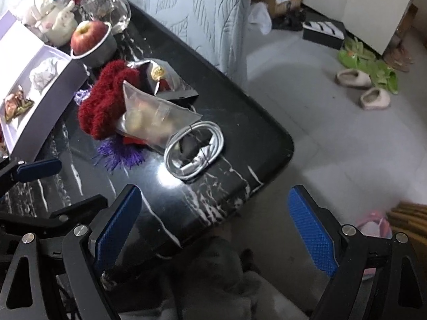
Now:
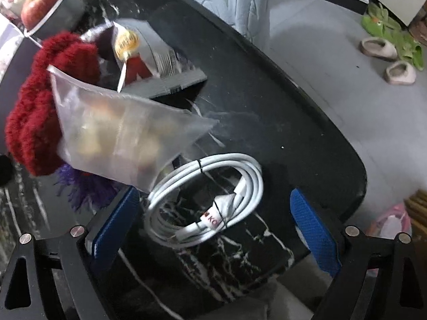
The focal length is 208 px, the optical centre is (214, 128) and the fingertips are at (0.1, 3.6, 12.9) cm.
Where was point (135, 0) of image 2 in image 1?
[153, 44]
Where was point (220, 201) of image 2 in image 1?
[203, 149]
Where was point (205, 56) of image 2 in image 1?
[198, 81]
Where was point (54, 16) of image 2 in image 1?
[99, 48]
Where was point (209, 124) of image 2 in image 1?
[199, 116]
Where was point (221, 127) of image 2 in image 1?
[205, 116]
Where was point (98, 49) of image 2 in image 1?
[139, 73]
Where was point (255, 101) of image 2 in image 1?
[225, 104]
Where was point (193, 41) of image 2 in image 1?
[191, 73]
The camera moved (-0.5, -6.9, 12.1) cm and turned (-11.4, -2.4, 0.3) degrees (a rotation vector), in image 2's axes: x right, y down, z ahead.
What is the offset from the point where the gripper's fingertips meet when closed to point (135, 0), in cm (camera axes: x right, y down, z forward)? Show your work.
Match in image 1: (153, 44)
Lens distortion: too large to triangulate
Estimated depth ≈ 20.2 cm
Right of the camera ≈ -9.5 cm
Down from the camera ≈ -15.4 cm
Offset = (right, down, depth) − fingertips = (-9.5, -15.4, 20.2) − (0.1, 3.6, 12.9) = (-9.6, -19.0, 7.3) cm
Would closing now pinch that exact spot? no
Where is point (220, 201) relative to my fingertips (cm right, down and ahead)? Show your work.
Match in image 1: (203, 149)
Lens distortion: small
Corrected for the turn = (203, 149) rotated by (11.4, 2.4, -0.3) degrees = (212, 108)
Shift in y = 108 − 201 = -93 px
Pixels from centre = 108 − 128 = -20 px
Depth = (focal length × move down − pixels from centre × move ahead) ÷ shift = (208 × (-6.9) − (-20) × 12.1) ÷ (-93) = (-1435.2 − (-242)) ÷ (-93) = -1193.2 ÷ (-93) = 12.8 cm
Right of the camera ≈ 0.4 cm
Down from the camera ≈ 4.7 cm
Offset = (right, down, depth) − fingertips = (0.4, 4.7, 12.8) − (0.1, 3.6, 12.9) = (0.3, 1.1, -0.1) cm
Would closing now pinch that exact spot? maybe
